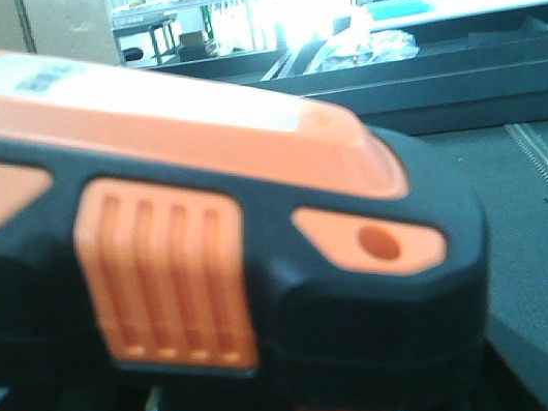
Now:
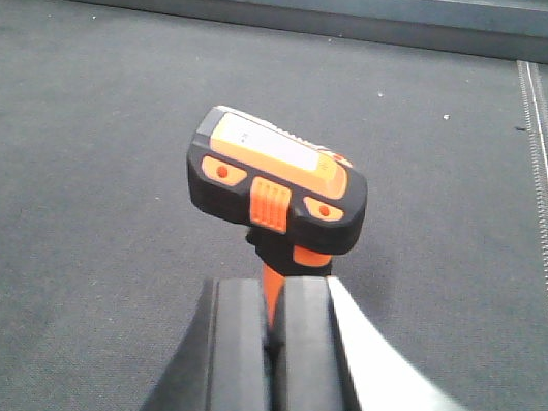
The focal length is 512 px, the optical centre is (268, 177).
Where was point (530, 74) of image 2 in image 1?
[527, 135]
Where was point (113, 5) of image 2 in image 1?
hidden
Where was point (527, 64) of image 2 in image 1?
[518, 126]
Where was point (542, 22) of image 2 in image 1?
[517, 77]
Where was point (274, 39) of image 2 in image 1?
hidden
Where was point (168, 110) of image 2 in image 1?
hidden
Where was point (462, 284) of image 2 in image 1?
out of view
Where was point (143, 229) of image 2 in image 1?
out of view
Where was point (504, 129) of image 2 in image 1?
[532, 206]
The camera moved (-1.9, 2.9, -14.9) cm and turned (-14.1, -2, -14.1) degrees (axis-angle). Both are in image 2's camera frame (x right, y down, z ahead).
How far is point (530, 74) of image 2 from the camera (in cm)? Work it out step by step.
In image 1: (527, 135)
Lens distortion: small
With the camera's turn undone = (527, 135) rotated by (14.1, 2, 14.1) degrees = (578, 74)
Parallax in x = 578 - 530 = 48 px
Pixels from centre = 578 - 268 = 310 px
Depth = (focal length * move right - pixels from centre * move ahead) / parallax = (512 * (-1.9) - 310 * (-14.9)) / 48 = (-972.8 - (-4619)) / 48 = 3646.2 / 48 = 76.0 cm
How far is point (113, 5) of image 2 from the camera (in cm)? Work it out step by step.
In image 1: hidden, so can't triangulate
Depth by eye ~ 97.8 cm
